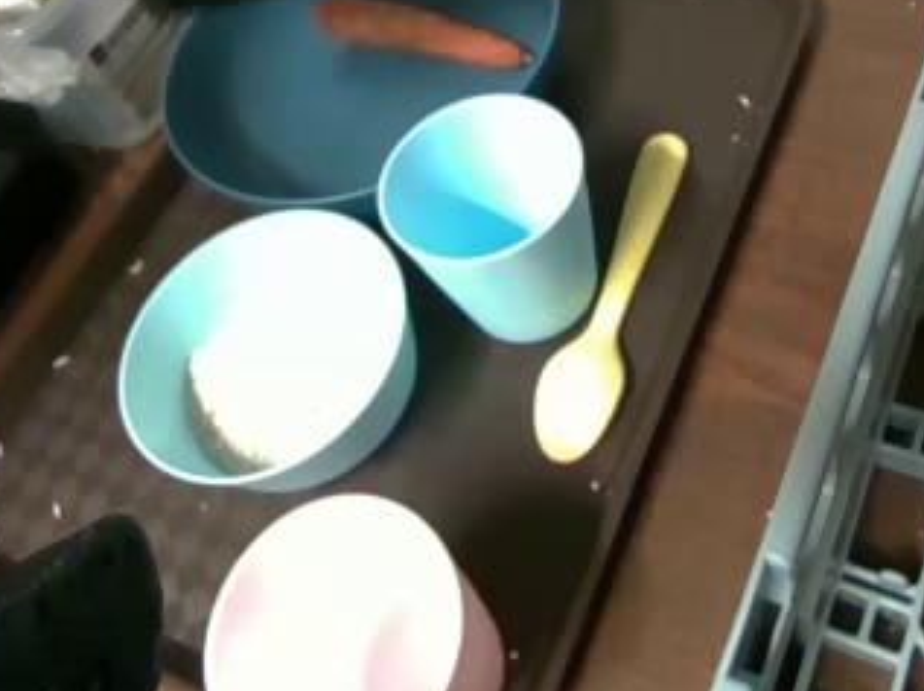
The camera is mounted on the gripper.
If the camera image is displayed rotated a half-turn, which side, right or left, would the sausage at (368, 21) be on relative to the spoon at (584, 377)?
right
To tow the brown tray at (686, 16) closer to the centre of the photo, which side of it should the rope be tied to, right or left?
left
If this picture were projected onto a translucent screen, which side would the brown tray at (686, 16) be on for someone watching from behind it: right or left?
left
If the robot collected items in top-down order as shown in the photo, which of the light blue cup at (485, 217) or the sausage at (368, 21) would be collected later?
the light blue cup
